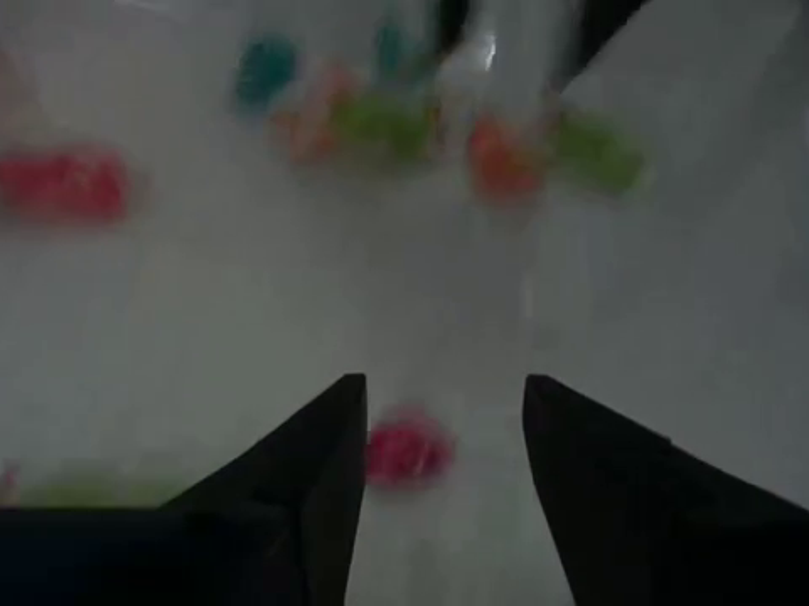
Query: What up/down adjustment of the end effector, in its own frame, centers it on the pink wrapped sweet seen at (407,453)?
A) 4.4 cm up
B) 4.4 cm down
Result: B) 4.4 cm down
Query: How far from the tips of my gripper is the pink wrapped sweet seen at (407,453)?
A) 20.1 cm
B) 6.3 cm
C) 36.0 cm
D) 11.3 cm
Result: B) 6.3 cm
